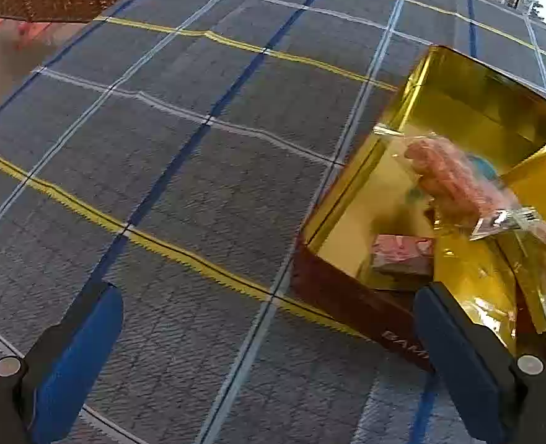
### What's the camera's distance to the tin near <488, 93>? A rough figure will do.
approximately 28 cm

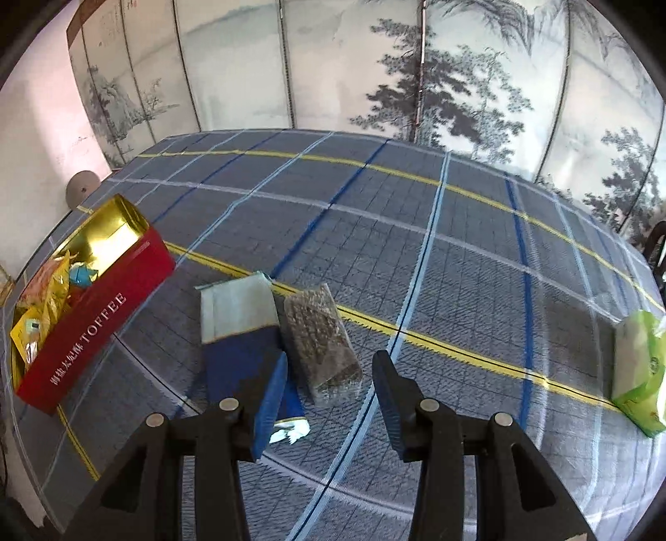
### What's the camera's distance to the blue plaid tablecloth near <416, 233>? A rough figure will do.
approximately 22 cm

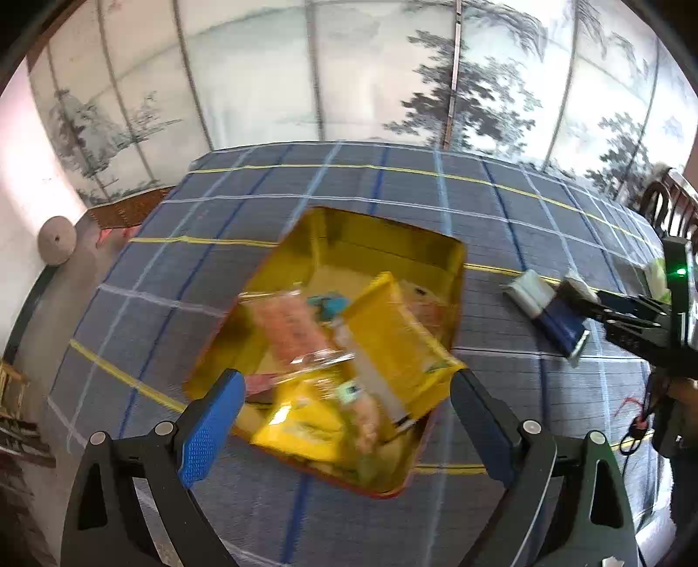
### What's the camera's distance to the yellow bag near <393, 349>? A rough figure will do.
approximately 18 cm

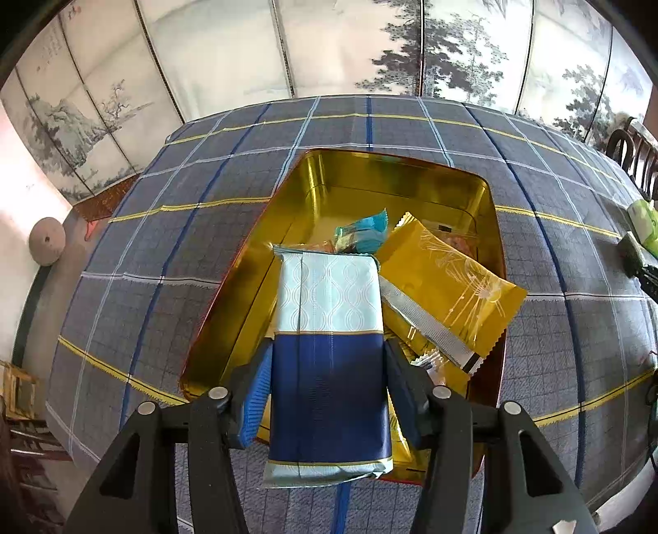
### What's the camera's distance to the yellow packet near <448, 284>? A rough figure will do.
approximately 14 cm

